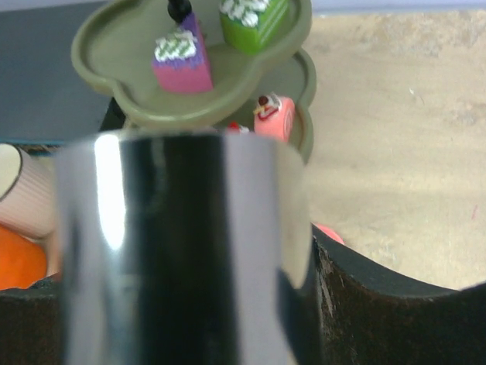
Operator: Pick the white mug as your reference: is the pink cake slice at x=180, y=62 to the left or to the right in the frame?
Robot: right
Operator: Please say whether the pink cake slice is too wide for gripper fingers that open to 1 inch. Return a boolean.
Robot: true
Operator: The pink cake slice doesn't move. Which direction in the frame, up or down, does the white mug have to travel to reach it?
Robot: up
